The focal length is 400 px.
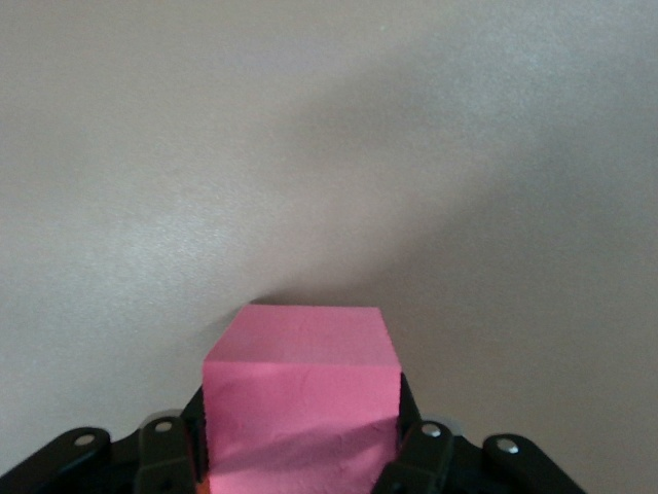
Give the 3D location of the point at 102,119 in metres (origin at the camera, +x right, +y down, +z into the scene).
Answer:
(-0.097, -0.056, 0.167)

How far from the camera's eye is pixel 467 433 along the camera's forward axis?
7.58 inches

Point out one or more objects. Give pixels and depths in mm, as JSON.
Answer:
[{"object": "pink block", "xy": [299, 395], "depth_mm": 123}]

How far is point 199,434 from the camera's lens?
121 millimetres

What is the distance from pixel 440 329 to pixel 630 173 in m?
0.11

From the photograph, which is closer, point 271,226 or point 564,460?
point 271,226

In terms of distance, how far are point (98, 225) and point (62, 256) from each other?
0.02 metres

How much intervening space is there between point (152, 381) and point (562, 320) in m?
0.19

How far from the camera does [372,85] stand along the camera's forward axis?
0.544 feet

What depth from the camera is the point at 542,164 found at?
0.17 m

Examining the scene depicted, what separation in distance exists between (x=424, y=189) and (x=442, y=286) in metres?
0.04

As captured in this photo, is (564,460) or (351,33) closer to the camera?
(351,33)

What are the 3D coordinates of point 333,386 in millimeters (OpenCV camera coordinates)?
(0, 42, 123)

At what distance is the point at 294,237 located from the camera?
0.577 feet

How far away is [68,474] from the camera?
9.3 cm

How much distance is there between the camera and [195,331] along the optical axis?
18.3cm

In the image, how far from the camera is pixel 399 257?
0.18 metres
